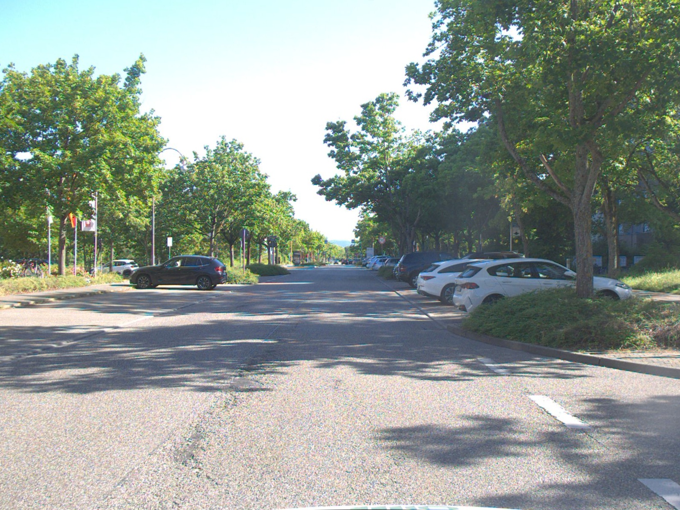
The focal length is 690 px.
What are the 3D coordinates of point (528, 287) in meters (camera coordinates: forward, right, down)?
(16.04, 4.45, 0.73)

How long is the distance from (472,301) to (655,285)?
49.5 feet

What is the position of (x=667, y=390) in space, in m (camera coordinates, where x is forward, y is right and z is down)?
(8.24, 4.01, 1.58)

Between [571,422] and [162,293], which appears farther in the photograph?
[162,293]

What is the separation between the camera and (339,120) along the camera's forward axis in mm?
48889

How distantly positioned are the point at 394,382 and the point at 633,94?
28.2 feet

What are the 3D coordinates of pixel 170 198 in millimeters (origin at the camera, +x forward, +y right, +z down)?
(59210, -14420, -4628)

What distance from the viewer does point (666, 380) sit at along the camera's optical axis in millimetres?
8943

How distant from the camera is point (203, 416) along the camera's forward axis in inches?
266

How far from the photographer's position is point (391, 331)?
14802 millimetres

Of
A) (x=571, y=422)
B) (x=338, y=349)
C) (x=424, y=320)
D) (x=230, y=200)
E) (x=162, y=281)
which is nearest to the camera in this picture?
(x=571, y=422)

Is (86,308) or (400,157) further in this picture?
(400,157)

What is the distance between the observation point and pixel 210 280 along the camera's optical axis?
3216 cm

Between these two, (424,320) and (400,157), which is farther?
(400,157)

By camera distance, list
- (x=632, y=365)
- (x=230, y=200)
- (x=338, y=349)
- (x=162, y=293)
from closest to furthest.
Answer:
(x=632, y=365)
(x=338, y=349)
(x=162, y=293)
(x=230, y=200)

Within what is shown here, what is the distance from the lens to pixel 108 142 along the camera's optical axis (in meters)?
26.7

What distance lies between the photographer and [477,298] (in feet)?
52.6

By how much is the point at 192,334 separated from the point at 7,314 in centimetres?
744

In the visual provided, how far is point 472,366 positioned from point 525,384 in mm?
1404

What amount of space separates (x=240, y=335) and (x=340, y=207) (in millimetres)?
38283

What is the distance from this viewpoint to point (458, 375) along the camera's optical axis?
9086mm

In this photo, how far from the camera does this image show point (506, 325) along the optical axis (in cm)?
1285

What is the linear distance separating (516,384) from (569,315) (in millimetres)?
4147
